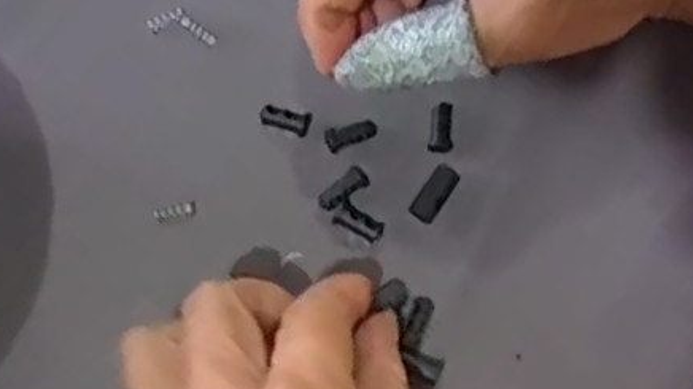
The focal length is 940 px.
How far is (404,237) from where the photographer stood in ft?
1.035

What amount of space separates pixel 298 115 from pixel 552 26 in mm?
92

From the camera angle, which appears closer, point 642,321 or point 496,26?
point 496,26

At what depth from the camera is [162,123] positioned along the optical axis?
1.064 ft

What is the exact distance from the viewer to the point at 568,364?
310mm

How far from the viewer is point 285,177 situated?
32.0 centimetres

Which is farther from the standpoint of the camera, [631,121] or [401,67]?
[631,121]

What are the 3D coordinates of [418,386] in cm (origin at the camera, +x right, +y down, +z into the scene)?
(2.3, 6.2, 30.4)

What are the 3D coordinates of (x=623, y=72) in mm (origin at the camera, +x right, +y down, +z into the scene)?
(92, -41, 315)

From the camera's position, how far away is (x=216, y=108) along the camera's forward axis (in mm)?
324

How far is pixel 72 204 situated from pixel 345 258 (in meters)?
0.096

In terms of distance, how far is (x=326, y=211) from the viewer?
12.42 inches

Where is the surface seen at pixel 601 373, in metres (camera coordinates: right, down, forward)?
(0.084, 0.059, 0.311)

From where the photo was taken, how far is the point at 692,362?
312 mm

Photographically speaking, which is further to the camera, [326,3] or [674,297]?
[674,297]

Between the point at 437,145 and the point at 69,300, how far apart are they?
0.135 metres

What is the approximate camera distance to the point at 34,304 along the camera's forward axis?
31.3 centimetres

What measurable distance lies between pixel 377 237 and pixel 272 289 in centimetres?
4.8

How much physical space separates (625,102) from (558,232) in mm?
49

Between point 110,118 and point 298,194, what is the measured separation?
71mm

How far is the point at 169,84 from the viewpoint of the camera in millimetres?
325
